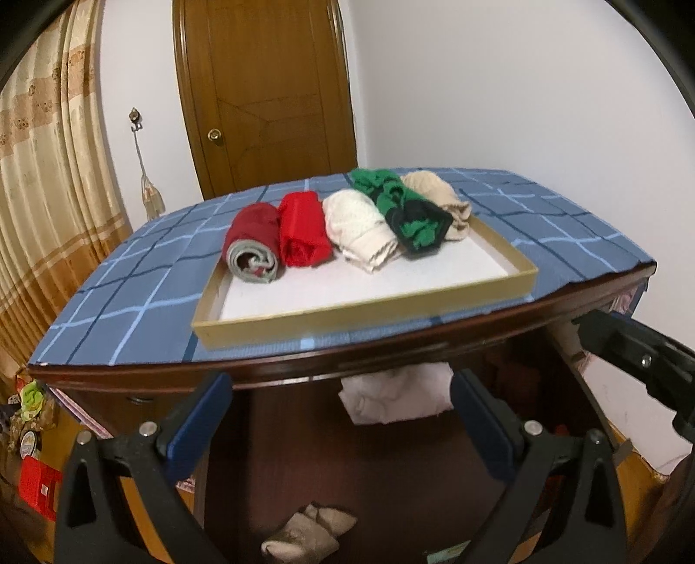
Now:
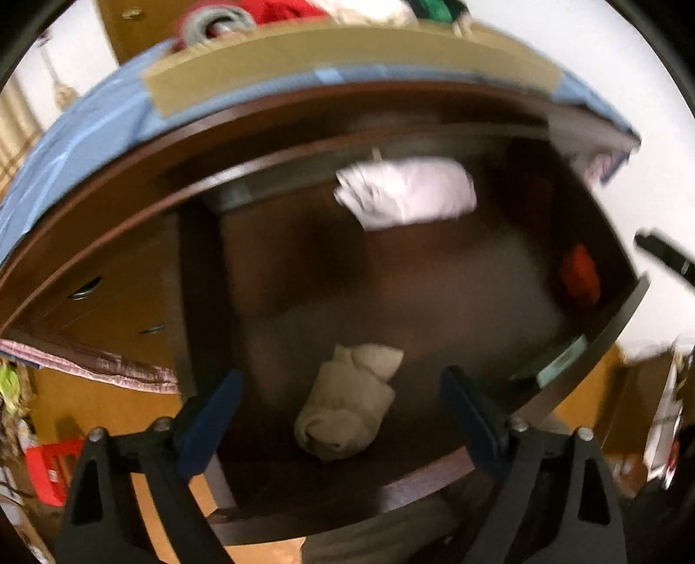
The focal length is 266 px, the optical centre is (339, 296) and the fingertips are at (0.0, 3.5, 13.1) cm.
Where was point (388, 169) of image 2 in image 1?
[381, 379]
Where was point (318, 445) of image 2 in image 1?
[272, 559]
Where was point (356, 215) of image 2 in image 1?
[348, 412]
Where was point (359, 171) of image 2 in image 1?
[357, 381]
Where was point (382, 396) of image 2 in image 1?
[327, 545]
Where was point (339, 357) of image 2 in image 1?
[308, 512]
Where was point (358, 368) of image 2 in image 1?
[318, 522]
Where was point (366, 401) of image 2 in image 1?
[314, 544]
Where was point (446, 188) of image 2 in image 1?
[428, 392]
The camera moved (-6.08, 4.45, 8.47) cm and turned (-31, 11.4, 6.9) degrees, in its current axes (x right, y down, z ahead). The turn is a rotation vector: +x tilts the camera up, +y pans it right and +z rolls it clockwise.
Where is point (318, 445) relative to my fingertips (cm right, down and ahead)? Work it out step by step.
Match in image 1: (272, 559)
Lens distortion: too large to triangulate
Depth by eye ≈ 14.8 cm
Right of the camera ≈ -1.4 cm
Down from the camera ≈ 9.4 cm
Offset = (right, down, depth) - fingertips = (-1.4, 9.4, 14.8) - (0.0, 3.5, 13.1) = (-1.4, 5.9, 1.7) cm
Would the fingertips close on that exact spot? no
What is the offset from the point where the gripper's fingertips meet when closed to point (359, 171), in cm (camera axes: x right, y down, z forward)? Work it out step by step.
Match in image 1: (357, 381)
Lens distortion: too large to triangulate
Depth by eye ≈ 23.0 cm
Right of the camera ≈ 1.8 cm
Down from the camera ≈ -11.8 cm
Offset = (right, down, depth) - fingertips = (1.8, -11.8, 23.0) - (0.0, 3.5, 13.1) = (1.8, -15.3, 9.9) cm
Would the fingertips close on that exact spot? no
